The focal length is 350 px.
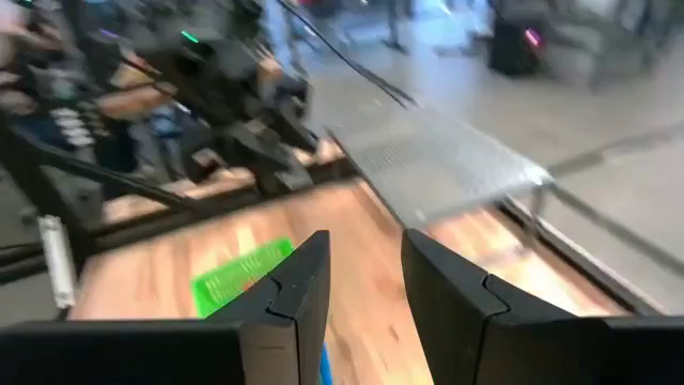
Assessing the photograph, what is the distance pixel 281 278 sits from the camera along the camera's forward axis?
0.073m

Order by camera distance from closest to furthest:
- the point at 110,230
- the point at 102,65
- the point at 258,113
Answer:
the point at 258,113, the point at 110,230, the point at 102,65

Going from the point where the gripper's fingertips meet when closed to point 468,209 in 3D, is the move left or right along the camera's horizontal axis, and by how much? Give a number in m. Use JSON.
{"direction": "right", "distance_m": 0.150}

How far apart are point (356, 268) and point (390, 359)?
6.06 inches

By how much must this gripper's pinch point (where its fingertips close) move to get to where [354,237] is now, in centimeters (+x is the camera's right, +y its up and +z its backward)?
(1.5, -6.3, -49.7)

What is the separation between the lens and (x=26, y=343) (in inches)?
1.34

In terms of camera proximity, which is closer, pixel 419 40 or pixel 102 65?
pixel 102 65

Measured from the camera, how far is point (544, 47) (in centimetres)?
306.3

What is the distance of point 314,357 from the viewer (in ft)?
0.250

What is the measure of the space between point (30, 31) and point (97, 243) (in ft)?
4.623

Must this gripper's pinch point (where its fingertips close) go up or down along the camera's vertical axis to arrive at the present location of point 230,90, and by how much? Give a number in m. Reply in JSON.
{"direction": "up", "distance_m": 0.130}

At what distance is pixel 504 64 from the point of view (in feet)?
10.518

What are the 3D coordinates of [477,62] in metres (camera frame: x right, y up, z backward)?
(1.429, 1.330, -3.614)

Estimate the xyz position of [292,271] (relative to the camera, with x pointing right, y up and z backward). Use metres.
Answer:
(-0.010, -0.018, -0.077)

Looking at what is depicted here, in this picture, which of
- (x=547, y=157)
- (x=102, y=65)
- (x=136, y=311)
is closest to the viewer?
(x=136, y=311)

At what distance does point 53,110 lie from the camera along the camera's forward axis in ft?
4.904

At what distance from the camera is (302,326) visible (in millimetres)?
62

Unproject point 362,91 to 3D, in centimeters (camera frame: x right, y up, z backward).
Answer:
(21.2, 90.9, -320.7)

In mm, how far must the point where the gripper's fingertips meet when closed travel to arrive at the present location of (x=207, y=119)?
328

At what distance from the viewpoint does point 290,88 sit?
1.421 feet

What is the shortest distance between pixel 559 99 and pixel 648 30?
0.966 m

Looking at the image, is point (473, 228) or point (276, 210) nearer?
point (473, 228)

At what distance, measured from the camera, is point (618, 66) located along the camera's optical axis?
2.957 meters

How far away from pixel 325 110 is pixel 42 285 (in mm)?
2526

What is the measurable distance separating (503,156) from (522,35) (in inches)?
120.40

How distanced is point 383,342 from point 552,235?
0.311 meters
